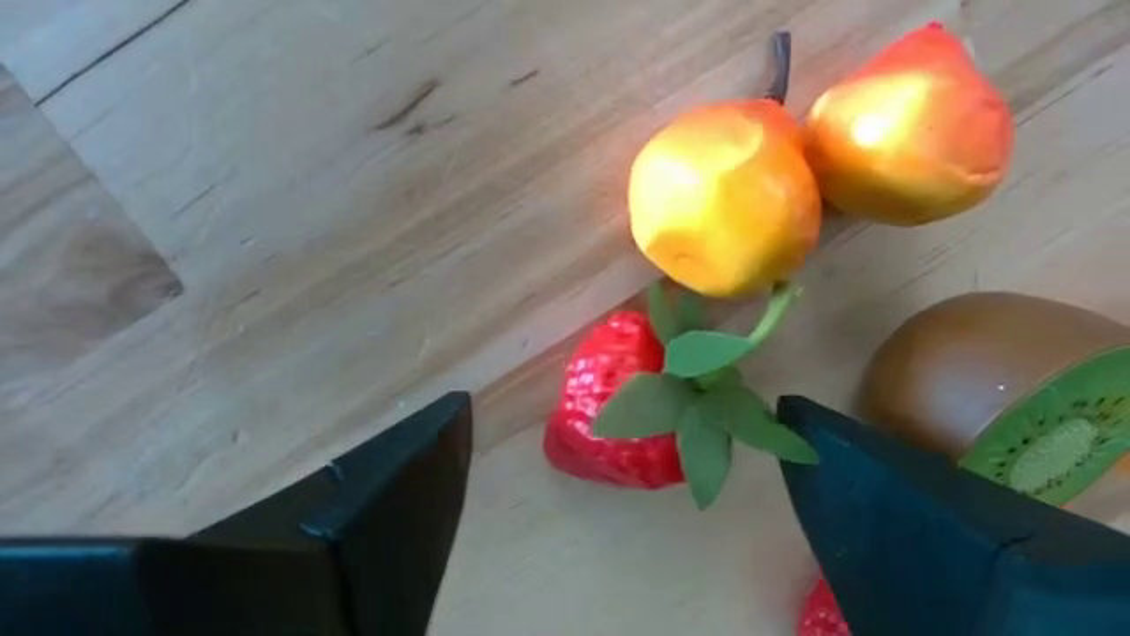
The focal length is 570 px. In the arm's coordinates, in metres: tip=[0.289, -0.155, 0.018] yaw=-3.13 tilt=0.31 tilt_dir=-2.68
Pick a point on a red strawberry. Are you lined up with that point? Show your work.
Red strawberry: at (610, 424)
Going straight down, the gripper lands at: (621, 422)
Error right in the picture ≈ -0.007 m
Error up in the picture ≈ 0.005 m
Picture right, in the arm's axes = (cos(yaw), sin(yaw)) = (cos(-3.13), sin(-3.13)) = (-1.000, -0.012)
Picture up, in the arm's axes = (-sin(yaw), cos(yaw)) = (0.012, -1.000)
Move = error right * picture right + error up * picture up = -0.007 * (-1.000, -0.012) + 0.005 * (0.012, -1.000) = (0.007, -0.005) m
New position = tip + move = (0.289, -0.155) + (0.007, -0.005) = (0.296, -0.160) m
Distance to move = sqrt(0.007^2 + (-0.005)^2) = 0.009 m
Lined up (within 0.02 m)? 0.009 < 0.02, so yes
